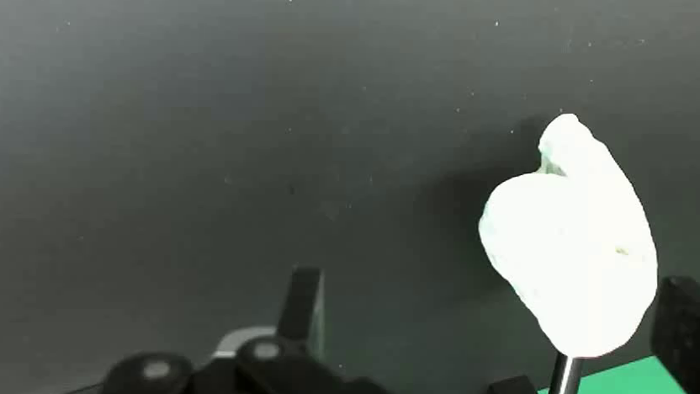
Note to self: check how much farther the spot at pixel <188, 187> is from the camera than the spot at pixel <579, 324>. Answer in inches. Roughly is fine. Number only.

3

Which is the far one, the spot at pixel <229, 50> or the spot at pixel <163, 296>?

spot at pixel <163, 296>

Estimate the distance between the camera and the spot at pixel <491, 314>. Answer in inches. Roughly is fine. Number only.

25

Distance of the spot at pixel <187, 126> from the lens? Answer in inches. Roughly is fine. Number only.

18

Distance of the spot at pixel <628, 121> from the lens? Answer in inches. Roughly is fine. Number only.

21

